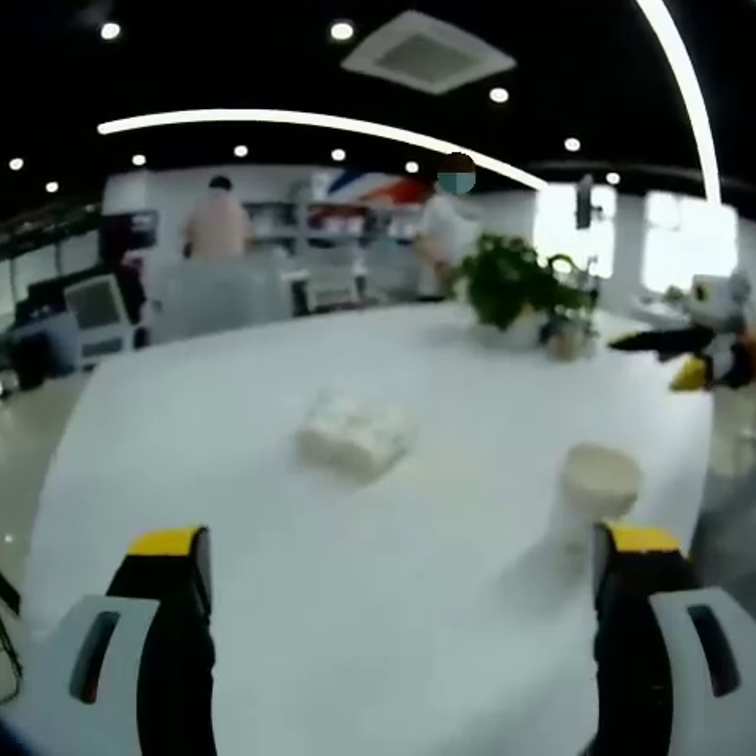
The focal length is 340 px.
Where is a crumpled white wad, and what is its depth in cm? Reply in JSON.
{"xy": [354, 433], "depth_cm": 37.1}
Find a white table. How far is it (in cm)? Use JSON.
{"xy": [248, 471], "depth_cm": 37.2}
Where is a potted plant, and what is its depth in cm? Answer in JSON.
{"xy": [517, 289], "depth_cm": 75.7}
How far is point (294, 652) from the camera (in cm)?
17.7
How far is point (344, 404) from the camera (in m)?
0.418
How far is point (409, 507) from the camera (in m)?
0.331
